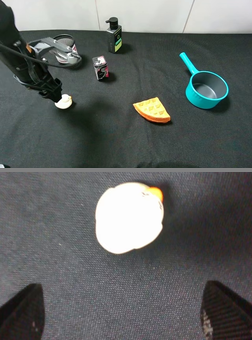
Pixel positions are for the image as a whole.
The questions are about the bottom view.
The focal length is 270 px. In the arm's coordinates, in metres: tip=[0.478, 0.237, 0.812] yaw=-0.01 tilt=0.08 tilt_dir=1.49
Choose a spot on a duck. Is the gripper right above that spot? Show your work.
Duck: at (128, 217)
Where the gripper would land: (118, 253)
Error right in the picture ≈ 0.007 m
Error up in the picture ≈ 0.027 m
Picture right, in the arm's axes = (cos(yaw), sin(yaw)) = (cos(-0.01), sin(-0.01)) = (1.000, -0.010)
Picture up, in the arm's axes = (-sin(yaw), cos(yaw)) = (0.010, 1.000)
Move = error right × picture right + error up × picture up = 0.007 × (1.000, -0.010) + 0.027 × (0.010, 1.000) = (0.007, 0.027) m
Target = tip + move = (0.478, 0.237) + (0.007, 0.027) = (0.485, 0.264) m
Length of the move = √(0.007² + 0.027²) = 0.028 m
Lined up (within 0.02 m)? 0.028 ≥ 0.02, so no
